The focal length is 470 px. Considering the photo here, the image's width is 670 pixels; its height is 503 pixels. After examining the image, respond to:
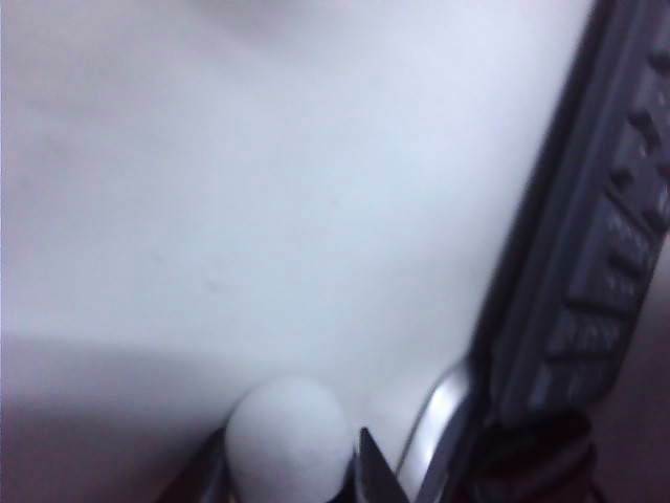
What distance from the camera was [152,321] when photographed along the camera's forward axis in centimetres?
8.5

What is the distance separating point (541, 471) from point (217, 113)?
17.0 centimetres

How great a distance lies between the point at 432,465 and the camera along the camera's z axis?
0.533 ft

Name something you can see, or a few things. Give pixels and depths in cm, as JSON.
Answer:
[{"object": "badminton balls", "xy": [288, 439], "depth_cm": 9.2}]

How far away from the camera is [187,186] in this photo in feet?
0.268

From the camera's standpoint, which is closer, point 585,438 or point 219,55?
point 219,55

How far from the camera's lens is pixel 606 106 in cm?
14.7

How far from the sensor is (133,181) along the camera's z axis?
0.075m

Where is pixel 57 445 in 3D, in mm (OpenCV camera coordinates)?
(-47, 33, 79)

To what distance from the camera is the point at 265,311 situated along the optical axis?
0.335ft

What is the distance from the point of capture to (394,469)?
0.161 metres

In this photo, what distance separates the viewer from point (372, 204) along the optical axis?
0.378 feet

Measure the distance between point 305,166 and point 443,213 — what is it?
2.14 inches

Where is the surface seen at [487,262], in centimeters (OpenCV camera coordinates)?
(5.0, 0.4, 16.4)

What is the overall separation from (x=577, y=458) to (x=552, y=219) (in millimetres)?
102

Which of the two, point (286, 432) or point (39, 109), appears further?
point (286, 432)

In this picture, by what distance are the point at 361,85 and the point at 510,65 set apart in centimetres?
6.0
